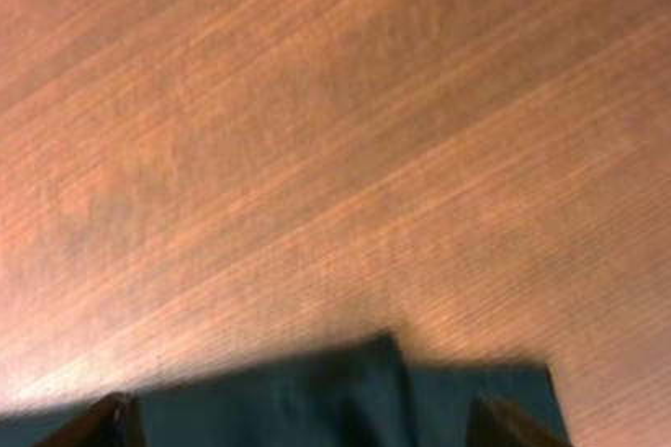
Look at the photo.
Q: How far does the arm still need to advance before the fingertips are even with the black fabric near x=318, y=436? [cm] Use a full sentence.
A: The forward distance from the fingertips along the gripper's axis to the black fabric near x=318, y=436 is 5.9 centimetres.
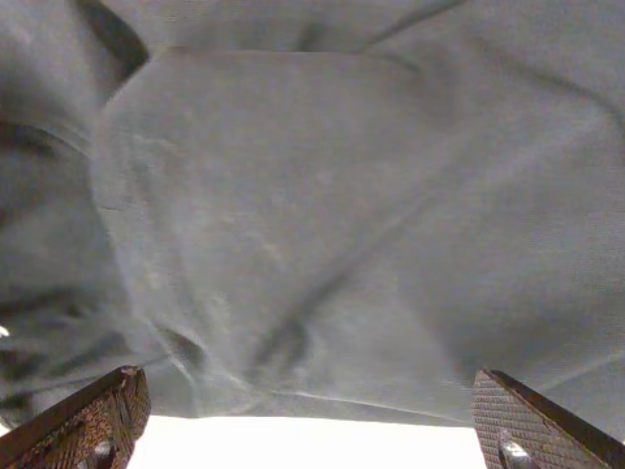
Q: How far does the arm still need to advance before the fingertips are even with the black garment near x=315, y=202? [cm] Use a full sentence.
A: The forward distance from the fingertips along the gripper's axis to the black garment near x=315, y=202 is 10.3 centimetres.
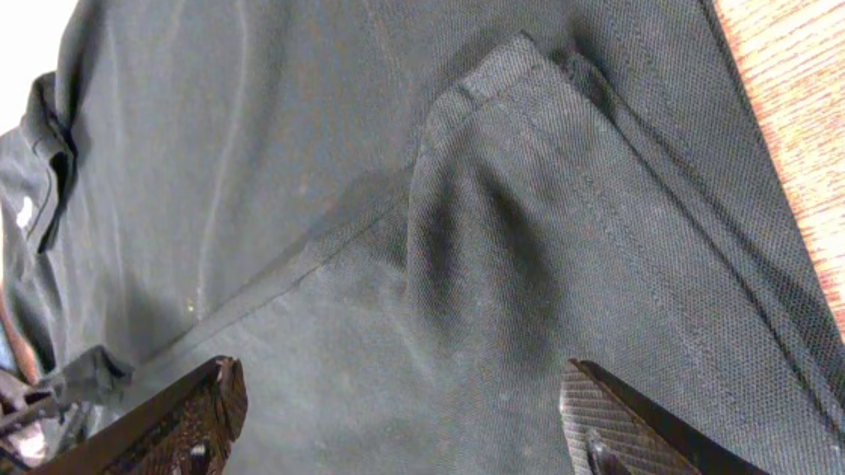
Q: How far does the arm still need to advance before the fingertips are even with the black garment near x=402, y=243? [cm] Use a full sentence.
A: The forward distance from the fingertips along the gripper's axis to the black garment near x=402, y=243 is 9.7 centimetres.
